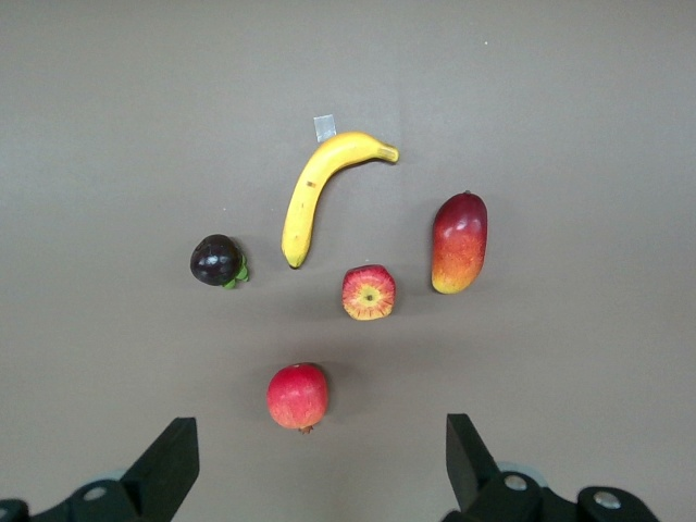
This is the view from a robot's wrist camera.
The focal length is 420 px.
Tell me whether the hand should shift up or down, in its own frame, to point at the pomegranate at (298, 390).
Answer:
down
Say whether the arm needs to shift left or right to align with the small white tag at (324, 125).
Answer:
left
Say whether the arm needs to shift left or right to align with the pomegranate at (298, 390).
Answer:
left
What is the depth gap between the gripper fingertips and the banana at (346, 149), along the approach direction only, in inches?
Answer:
13.3
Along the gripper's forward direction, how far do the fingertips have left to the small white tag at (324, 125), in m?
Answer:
0.372
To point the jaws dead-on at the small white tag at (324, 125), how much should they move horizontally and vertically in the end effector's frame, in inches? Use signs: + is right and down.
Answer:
-0.9, -8.0
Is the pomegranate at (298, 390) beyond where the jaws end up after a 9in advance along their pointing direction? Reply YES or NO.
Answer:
YES.
